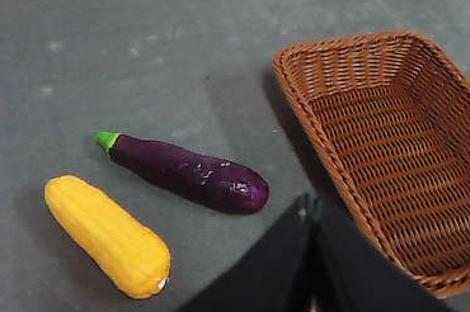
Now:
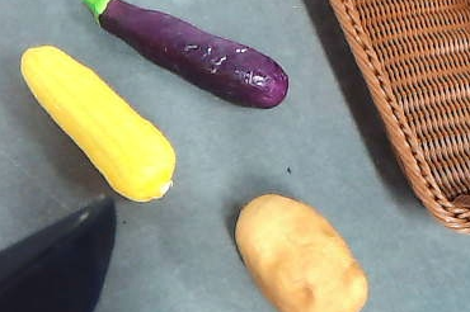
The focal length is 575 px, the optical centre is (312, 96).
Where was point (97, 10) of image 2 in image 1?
[107, 146]
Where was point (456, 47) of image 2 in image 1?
[417, 151]
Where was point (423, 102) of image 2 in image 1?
[390, 198]
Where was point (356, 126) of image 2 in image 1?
hidden
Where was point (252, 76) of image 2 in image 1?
[235, 184]
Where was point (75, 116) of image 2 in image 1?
[86, 226]
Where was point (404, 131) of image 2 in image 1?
[365, 215]
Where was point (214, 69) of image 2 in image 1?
[203, 181]
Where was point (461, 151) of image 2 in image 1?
[428, 238]
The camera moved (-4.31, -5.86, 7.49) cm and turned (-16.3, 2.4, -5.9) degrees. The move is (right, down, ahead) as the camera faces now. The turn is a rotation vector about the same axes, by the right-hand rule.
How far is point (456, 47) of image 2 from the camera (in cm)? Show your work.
Same point in image 1: (417, 151)
Lens distortion: small
With the camera's turn undone = (417, 151) rotated by (16.3, -2.4, 5.9) degrees = (395, -4)
Disparity in x = 395 − 456 = -61 px
Pixels from centre = 395 − 312 = 83 px
Depth = (focal length × move right − pixels from centre × move ahead) ÷ disparity = (575 × (-4.31) − 83 × 7.49) ÷ (-61) = (-2478.25 − 621.67) ÷ (-61) = -3099.92 ÷ (-61) = 50.8 cm
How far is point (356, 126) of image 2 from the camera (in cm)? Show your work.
Same point in image 1: hidden, so can't triangulate
Estimated depth ≈ 46.0 cm
